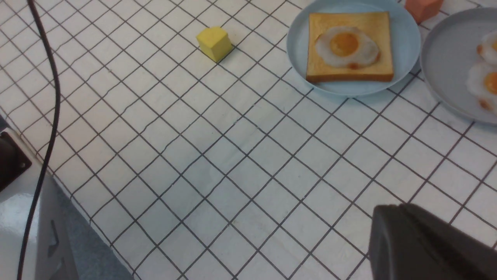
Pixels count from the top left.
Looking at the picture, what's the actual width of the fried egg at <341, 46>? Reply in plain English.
The fried egg at <341, 46> is approximately 3 inches in width.

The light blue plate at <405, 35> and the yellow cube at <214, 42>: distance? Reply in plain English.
The vector from the light blue plate at <405, 35> to the yellow cube at <214, 42> has a length of 11 inches.

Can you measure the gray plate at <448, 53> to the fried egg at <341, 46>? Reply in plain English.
The vector from the gray plate at <448, 53> to the fried egg at <341, 46> has a length of 6 inches.

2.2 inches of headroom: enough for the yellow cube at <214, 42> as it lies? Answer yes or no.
Yes.

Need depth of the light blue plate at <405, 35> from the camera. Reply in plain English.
The distance between the lens and the light blue plate at <405, 35> is 21 inches.

